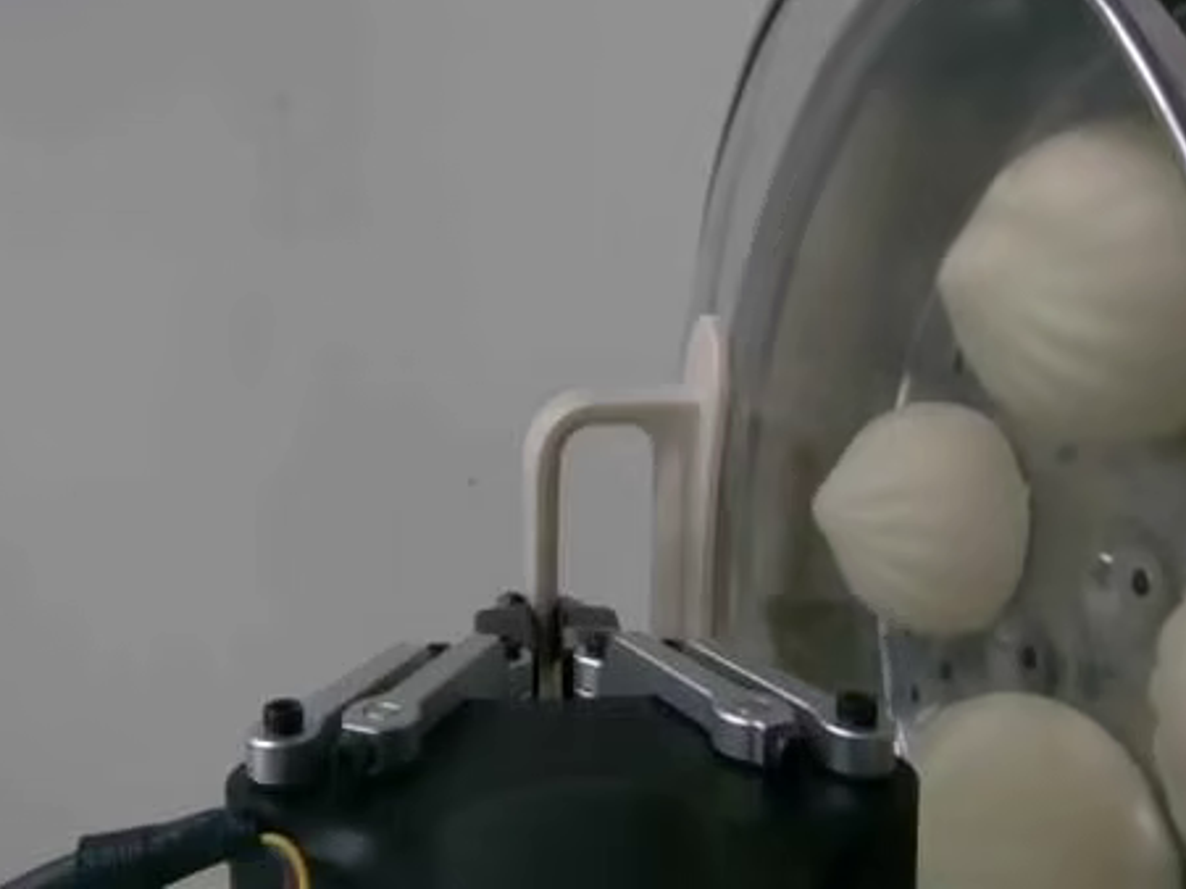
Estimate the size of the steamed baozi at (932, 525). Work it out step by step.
Real span ≈ 7.2 cm
Opposite edges: (879, 418), (983, 625)
Span in the image = √((983 − 879)² + (625 − 418)²) = 232 px
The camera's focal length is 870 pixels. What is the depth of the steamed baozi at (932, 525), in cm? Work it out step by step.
Depth = focal length × real span / span in the image = 870 × 7.2 / 232 = 27.0 cm
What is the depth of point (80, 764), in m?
0.587
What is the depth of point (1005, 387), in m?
0.258
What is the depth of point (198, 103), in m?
0.535
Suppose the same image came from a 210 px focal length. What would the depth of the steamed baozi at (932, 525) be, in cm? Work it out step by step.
Depth = focal length × real span / span in the image = 210 × 7.2 / 232 = 6.5 cm
